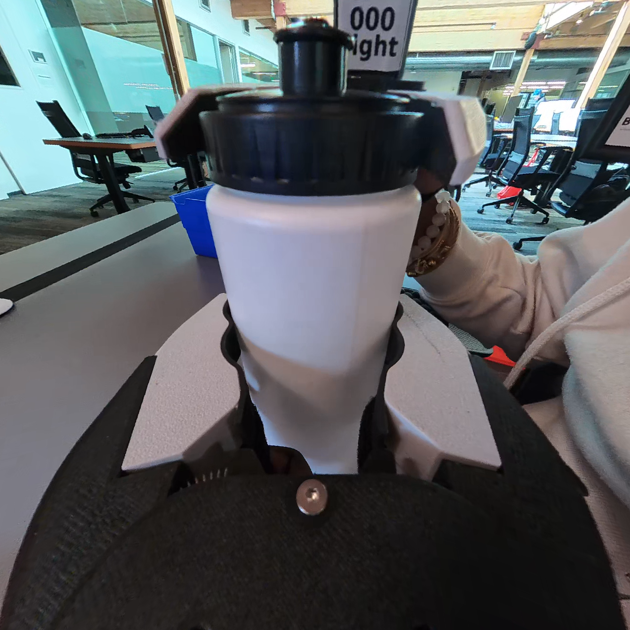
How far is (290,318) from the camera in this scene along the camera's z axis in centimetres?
8.1

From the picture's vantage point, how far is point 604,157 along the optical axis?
1.621 ft

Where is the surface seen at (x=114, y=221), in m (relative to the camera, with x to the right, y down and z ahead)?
(-0.493, -0.230, 0.648)

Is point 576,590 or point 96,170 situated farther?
point 96,170

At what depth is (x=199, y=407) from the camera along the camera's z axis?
0.232 ft

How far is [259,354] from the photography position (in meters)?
0.097

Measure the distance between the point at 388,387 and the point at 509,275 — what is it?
0.239 m

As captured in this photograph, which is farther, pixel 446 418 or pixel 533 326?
pixel 533 326

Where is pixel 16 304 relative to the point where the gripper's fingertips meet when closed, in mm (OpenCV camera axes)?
(-401, -4, 212)

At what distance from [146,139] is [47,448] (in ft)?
8.720

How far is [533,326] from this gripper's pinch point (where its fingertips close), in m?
0.242

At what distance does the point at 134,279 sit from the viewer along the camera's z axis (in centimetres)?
41.4

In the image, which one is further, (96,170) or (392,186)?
(96,170)

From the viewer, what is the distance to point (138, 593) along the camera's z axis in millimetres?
39

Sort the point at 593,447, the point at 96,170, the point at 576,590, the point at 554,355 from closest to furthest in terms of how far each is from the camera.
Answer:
the point at 576,590 → the point at 593,447 → the point at 554,355 → the point at 96,170

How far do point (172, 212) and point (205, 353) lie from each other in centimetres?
77.8

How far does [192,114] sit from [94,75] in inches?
239.80

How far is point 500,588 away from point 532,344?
210 mm

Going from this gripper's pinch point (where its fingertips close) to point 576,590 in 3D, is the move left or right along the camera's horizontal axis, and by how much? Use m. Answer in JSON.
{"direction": "right", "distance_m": 0.042}

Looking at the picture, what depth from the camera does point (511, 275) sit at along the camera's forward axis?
24.5 centimetres

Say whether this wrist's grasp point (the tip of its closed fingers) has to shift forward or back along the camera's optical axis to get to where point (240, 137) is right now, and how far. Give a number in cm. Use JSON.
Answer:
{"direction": "back", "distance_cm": 8.5}

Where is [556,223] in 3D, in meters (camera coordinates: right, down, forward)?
(2.643, -0.994, 2.886)

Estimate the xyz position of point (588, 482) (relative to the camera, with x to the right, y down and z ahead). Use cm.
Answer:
(17.3, 10.6, 16.7)

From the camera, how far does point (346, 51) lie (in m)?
0.066

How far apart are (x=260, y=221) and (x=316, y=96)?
2.8cm

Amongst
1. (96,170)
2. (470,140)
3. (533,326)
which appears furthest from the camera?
(96,170)

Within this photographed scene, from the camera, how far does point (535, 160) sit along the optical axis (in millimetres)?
3130
